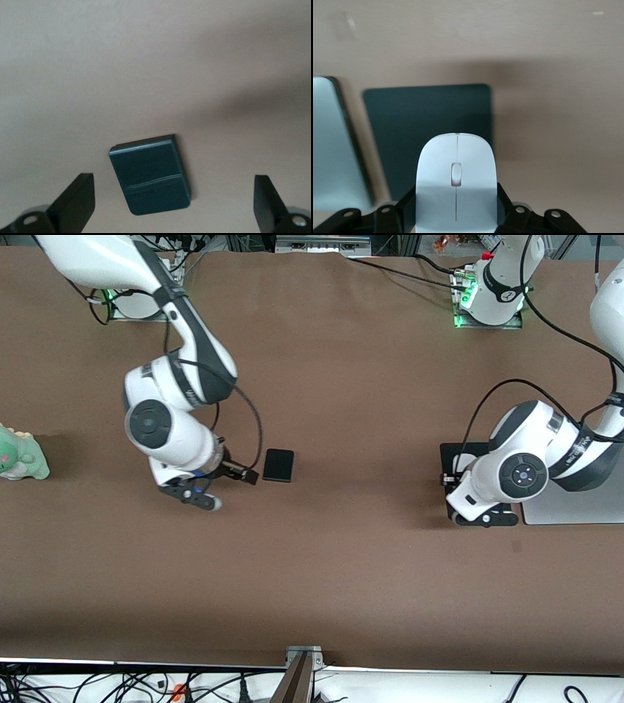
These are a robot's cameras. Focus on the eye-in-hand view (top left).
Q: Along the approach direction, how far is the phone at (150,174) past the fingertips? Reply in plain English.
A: About 12 cm along the axis.
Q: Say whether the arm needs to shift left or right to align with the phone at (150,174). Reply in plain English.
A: Left for the phone at (150,174).
